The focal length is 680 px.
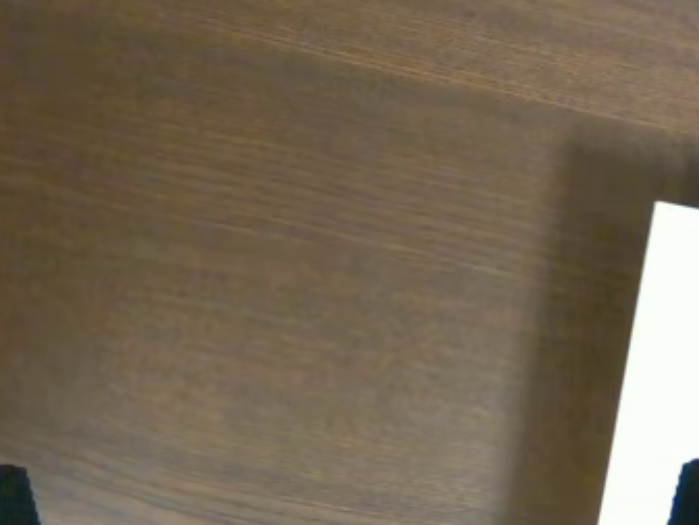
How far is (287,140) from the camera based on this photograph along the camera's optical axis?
1.266 ft

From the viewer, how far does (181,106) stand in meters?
0.387

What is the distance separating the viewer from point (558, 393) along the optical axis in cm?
37.7

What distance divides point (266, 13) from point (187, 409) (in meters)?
0.231

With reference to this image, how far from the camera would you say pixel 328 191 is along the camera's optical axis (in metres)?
0.384

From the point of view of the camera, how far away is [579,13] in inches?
15.24

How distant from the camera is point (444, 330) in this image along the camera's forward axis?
1.245 feet

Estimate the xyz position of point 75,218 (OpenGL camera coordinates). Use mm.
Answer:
(-156, 25, -385)

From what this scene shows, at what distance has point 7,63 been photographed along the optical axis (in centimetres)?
39.0

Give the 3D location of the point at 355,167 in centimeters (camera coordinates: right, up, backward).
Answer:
(0.4, 5.4, -38.4)

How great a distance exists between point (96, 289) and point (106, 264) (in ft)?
0.050

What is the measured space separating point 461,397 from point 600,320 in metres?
0.090

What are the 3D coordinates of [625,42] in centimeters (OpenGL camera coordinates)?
(16.0, 12.8, -38.6)

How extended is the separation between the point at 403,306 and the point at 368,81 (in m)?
0.130

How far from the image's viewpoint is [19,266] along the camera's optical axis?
384 mm

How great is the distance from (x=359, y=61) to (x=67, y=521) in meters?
0.308

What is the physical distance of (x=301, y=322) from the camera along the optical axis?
1.249ft

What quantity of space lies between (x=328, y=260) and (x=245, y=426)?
10.4cm
